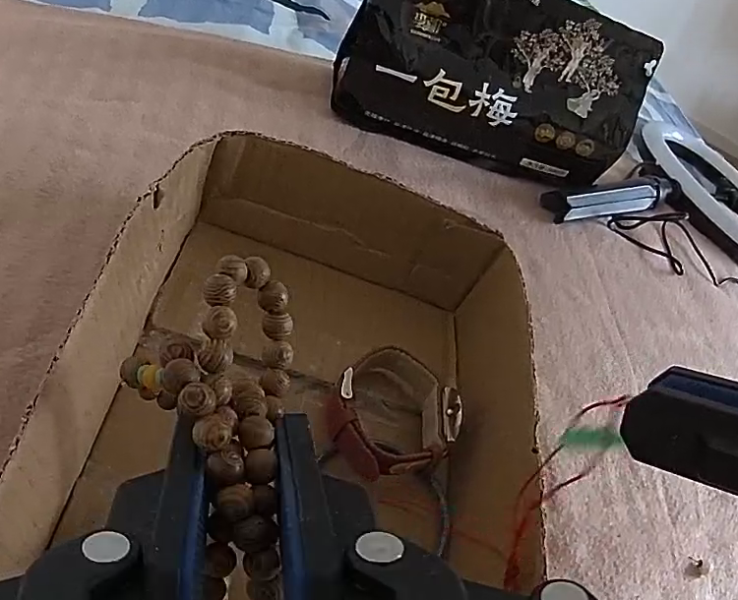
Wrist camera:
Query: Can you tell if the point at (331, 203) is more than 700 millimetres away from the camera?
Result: No
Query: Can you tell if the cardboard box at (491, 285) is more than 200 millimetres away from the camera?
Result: Yes
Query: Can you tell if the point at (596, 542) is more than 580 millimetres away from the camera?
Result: No
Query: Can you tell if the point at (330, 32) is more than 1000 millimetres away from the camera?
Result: No
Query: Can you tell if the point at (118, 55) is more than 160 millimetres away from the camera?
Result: Yes
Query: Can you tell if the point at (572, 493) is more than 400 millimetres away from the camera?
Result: No
